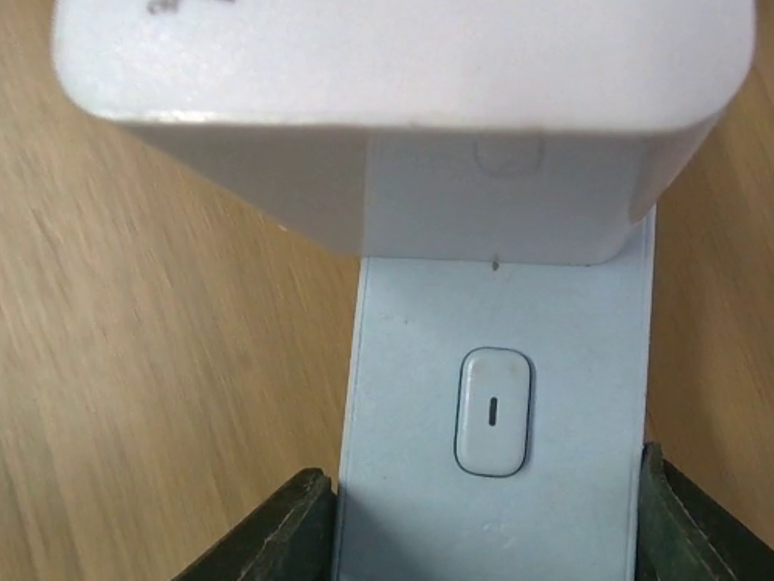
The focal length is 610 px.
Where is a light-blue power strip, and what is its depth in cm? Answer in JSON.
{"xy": [494, 536], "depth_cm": 8.2}
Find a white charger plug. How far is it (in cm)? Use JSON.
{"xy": [414, 41], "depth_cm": 4.2}
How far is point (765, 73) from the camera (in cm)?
12.6
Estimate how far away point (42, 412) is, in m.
0.110
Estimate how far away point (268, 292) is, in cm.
11.5
